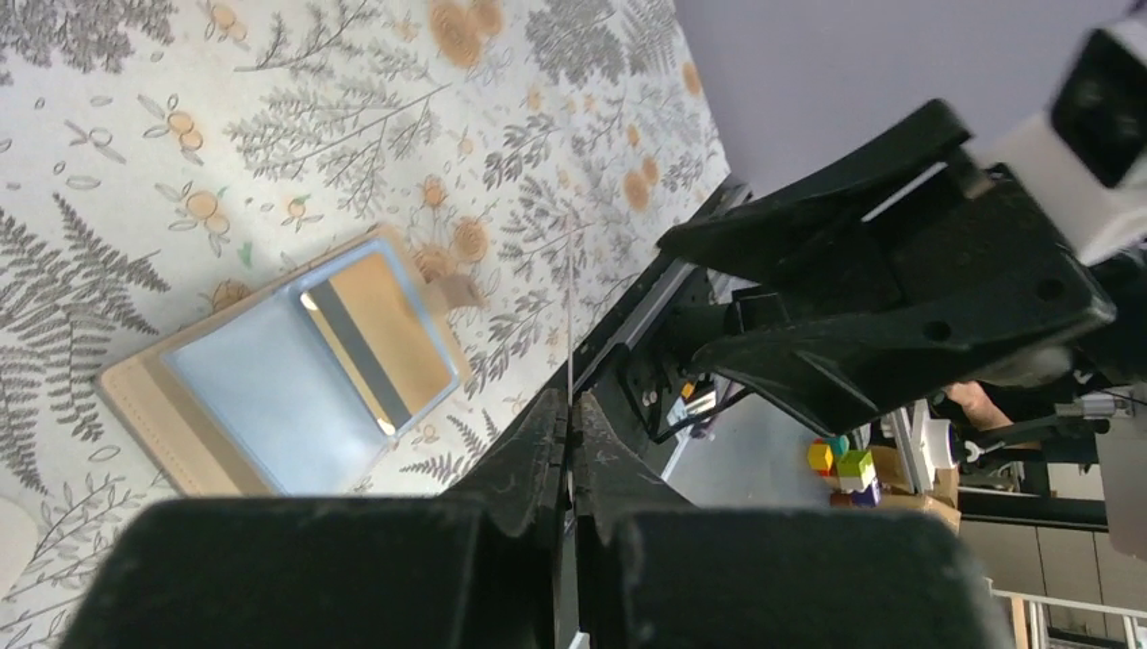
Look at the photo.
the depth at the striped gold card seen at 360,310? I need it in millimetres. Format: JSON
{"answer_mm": 299}
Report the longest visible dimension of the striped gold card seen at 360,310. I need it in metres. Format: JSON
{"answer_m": 0.084}
